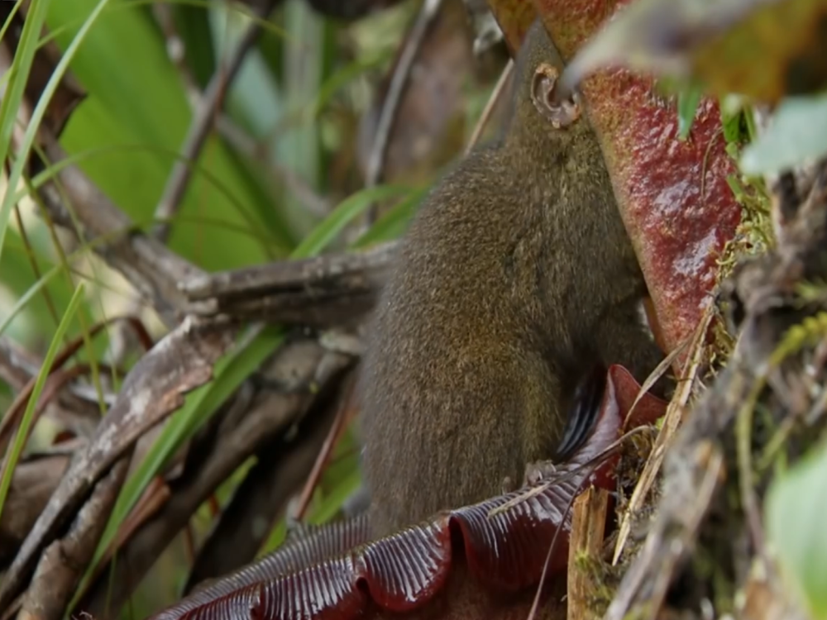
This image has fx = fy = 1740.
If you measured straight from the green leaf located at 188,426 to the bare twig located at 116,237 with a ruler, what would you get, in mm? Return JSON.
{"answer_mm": 90}
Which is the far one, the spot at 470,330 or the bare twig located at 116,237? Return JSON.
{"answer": "bare twig located at 116,237"}
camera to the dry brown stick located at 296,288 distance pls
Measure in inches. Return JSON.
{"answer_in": 22.4}
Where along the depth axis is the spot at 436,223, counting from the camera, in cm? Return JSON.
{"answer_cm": 52.8}
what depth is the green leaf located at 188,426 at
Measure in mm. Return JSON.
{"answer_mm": 541}
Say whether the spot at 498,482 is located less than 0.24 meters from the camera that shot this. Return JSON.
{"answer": false}
